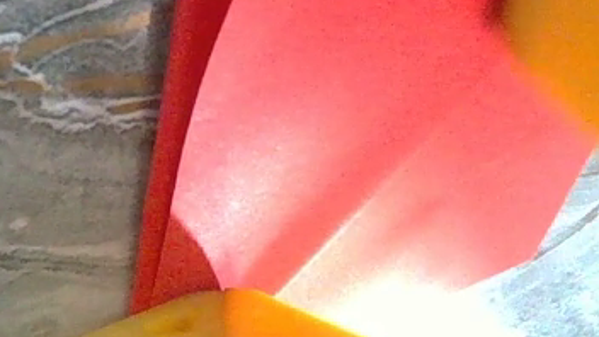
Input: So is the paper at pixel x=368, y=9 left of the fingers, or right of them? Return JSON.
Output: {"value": "right"}
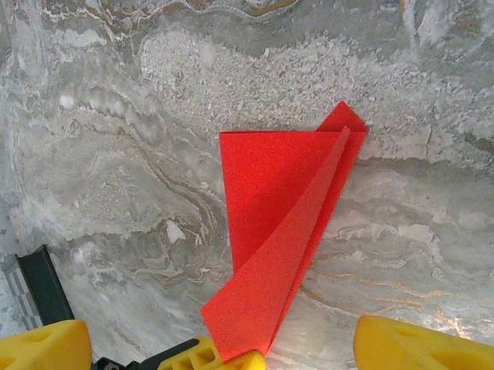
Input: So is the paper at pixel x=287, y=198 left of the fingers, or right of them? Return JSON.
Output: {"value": "right"}
